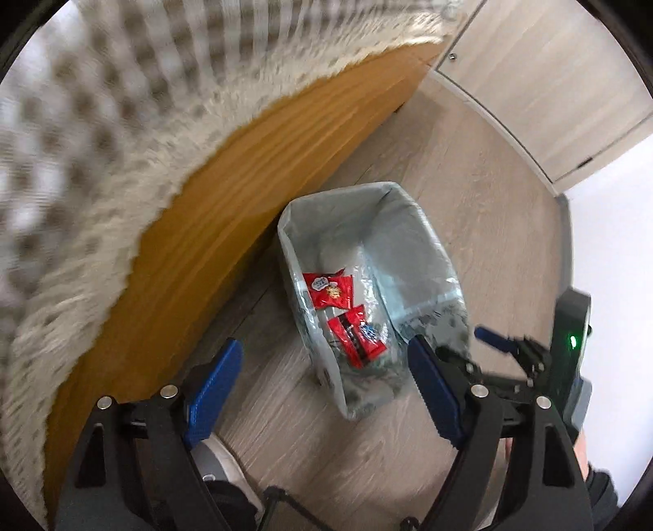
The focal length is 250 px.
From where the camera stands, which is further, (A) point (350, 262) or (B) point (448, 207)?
(B) point (448, 207)

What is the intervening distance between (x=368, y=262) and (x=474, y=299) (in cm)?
31.3

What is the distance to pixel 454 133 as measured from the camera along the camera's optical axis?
0.724 metres

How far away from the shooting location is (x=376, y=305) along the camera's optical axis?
1.545 ft

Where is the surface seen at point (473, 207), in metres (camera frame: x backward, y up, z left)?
(-0.638, 0.201, -0.449)

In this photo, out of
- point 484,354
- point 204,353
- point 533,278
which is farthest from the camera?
point 533,278

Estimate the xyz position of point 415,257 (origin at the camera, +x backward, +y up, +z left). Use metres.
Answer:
(-0.413, 0.029, -0.158)

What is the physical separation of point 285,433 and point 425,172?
2.365 ft

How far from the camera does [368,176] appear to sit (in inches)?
21.94

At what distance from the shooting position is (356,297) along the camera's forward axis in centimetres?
46.6

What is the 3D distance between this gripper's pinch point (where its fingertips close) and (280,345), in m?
0.349

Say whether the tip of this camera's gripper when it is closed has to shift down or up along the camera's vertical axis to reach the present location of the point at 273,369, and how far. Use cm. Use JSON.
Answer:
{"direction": "down", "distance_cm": 14.1}

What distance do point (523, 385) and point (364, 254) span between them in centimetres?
37.4

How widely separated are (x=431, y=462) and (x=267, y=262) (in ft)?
2.078

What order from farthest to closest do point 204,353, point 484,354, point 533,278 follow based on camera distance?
point 533,278, point 484,354, point 204,353

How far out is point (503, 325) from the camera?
564 mm

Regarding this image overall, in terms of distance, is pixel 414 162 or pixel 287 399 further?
pixel 414 162

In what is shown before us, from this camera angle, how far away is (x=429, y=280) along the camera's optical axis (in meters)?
0.393

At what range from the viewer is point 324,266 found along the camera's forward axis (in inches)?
18.03

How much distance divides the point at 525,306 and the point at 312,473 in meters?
0.765

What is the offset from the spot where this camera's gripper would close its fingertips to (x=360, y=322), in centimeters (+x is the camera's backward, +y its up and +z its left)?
(-32.5, -5.2, -6.9)

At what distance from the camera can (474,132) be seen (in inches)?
30.40

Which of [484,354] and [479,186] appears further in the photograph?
[479,186]

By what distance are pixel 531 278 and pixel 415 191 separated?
0.535 metres

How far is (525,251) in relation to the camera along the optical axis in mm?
665

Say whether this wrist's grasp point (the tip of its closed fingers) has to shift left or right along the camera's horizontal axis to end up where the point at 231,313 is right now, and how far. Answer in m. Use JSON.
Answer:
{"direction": "left", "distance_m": 0.172}

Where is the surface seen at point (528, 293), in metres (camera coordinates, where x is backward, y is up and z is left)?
(-0.625, -0.063, -0.678)
